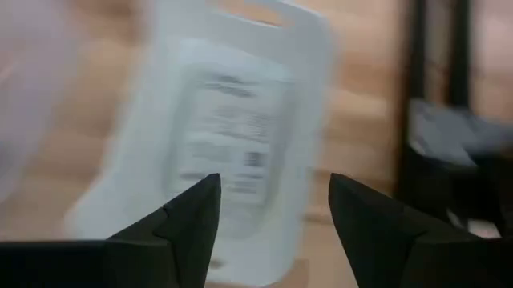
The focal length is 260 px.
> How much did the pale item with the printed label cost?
The photo doesn't show a readable price, so I can't tell what it cost.
> Left or right: where is the flat white printed packet at (228, 131) relative to the jaws?
left
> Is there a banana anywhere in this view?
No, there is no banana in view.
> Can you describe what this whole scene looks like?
Two dark gripper fingers reach in from the bottom of a blurry view over a brownish surface. Beyond them is a pale, flat item with a printed label, with a dark object on the right and a pale whitish shape at the left edge.
